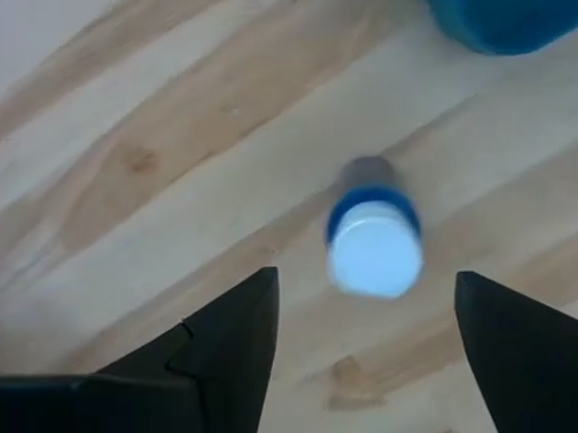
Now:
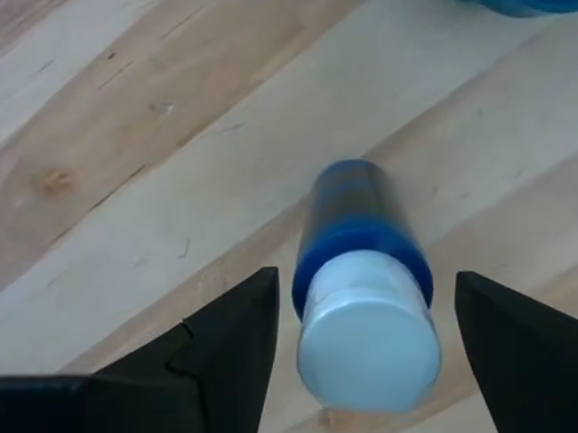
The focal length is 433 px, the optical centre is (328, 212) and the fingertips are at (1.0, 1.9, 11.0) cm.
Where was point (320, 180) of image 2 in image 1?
[344, 172]
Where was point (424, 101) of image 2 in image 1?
[427, 115]
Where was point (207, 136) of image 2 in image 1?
[262, 133]
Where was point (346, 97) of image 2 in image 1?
[369, 109]
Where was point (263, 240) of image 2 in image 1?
[295, 218]
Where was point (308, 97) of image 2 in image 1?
[339, 108]
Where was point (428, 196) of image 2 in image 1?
[430, 188]
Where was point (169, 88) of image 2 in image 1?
[236, 96]
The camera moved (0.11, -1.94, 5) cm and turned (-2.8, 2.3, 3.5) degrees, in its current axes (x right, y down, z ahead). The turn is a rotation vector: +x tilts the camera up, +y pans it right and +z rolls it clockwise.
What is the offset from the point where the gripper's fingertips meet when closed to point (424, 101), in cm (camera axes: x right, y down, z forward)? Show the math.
Same point in image 1: (427, 115)
Lens distortion: small
With the camera's turn undone = (427, 115) rotated by (2.8, -2.3, -3.5) degrees = (403, 88)
Shift in x = 403 - 424 = -21 px
Pixels from centre = 403 - 328 = 75 px
Depth = (focal length * move right - pixels from centre * move ahead) / shift = (433 * 0.11 - 75 * 5) / (-21) = (47.63 - 375) / (-21) = -327.37 / (-21) = 15.6 cm
Right of the camera = (x - centre x) * depth / focal length = (424 - 328) * 15.6 / 433 = 3.5 cm
Down from the camera = (y - centre y) * depth / focal length = (101 - 212) * 15.6 / 433 = -4.0 cm
Offset = (right, down, depth) - fingertips = (3.5, -4.0, 15.6) - (1.0, 1.9, 11.0) = (2.5, -5.9, 4.6) cm
Would the fingertips close on that exact spot? no
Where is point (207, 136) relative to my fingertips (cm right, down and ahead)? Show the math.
Same point in image 1: (262, 133)
Lens distortion: small
With the camera's turn undone = (262, 133) rotated by (2.8, -2.3, -3.5) degrees = (238, 115)
Shift in x = 238 - 207 = 31 px
Pixels from centre = 238 - 328 = -90 px
Depth = (focal length * move right - pixels from centre * move ahead) / shift = (433 * 0.11 - (-90) * 5) / 31 = (47.63 - (-450)) / 31 = 497.63 / 31 = 16.1 cm
Right of the camera = (x - centre x) * depth / focal length = (207 - 328) * 16.1 / 433 = -4.5 cm
Down from the camera = (y - centre y) * depth / focal length = (136 - 212) * 16.1 / 433 = -2.8 cm
Offset = (right, down, depth) - fingertips = (-4.5, -2.8, 16.1) - (1.0, 1.9, 11.0) = (-5.5, -4.7, 5.1) cm
Would the fingertips close on that exact spot? no
